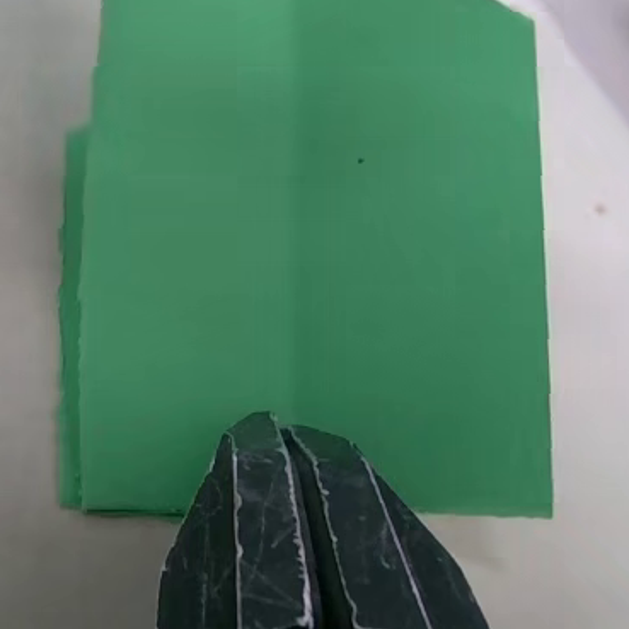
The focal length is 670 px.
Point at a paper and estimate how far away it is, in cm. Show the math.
Location: (311, 217)
Endpoints: (80, 236), (541, 236)
Span in pixels = 541 - 80 = 461 px
Actual span ≈ 8.1 cm
Depth = focal length * actual span / span in pixels = 670 * 8.1 / 461 = 11.8 cm
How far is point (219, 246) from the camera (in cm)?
10.6
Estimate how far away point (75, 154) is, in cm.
11.4
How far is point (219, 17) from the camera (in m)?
0.114
